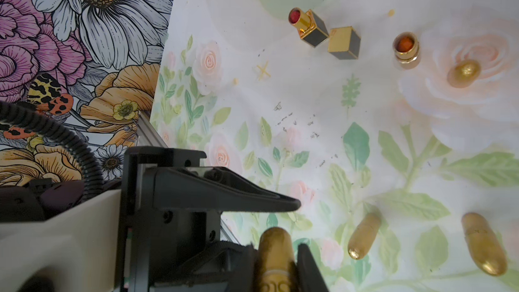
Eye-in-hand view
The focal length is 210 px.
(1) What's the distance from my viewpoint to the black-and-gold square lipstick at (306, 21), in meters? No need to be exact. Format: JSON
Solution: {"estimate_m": 0.23}
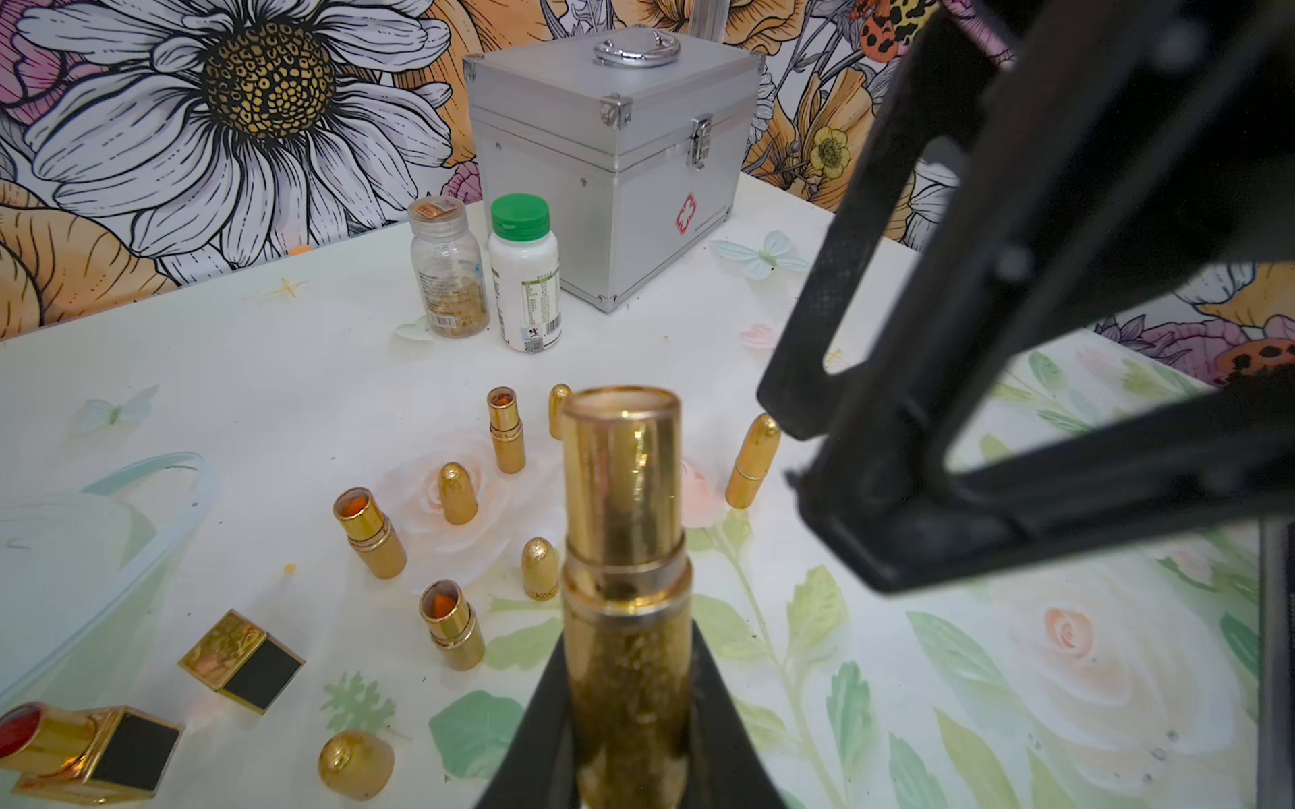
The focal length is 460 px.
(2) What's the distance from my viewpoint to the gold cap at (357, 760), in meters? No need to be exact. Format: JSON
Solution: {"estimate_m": 0.17}
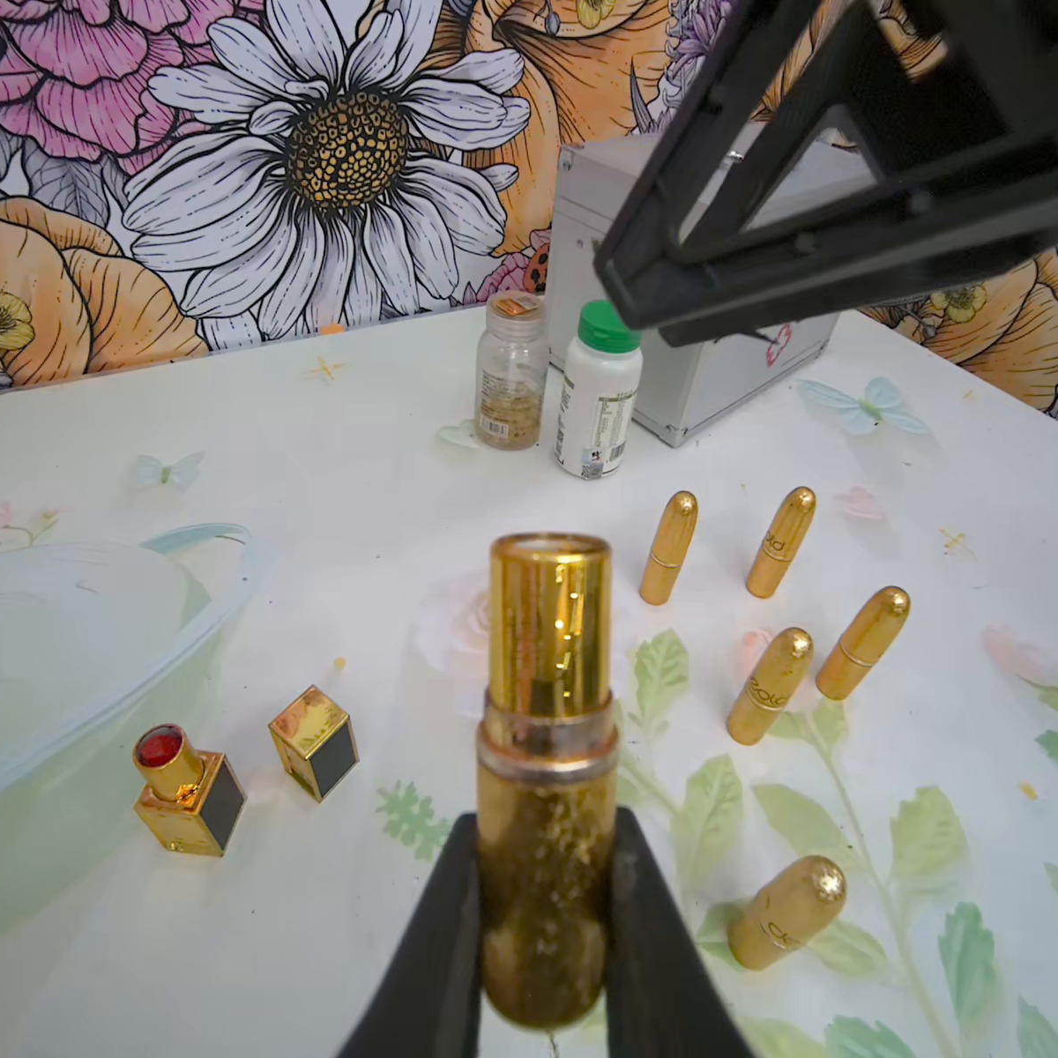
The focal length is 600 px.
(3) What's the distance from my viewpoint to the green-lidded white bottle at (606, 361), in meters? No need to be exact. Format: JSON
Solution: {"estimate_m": 0.37}
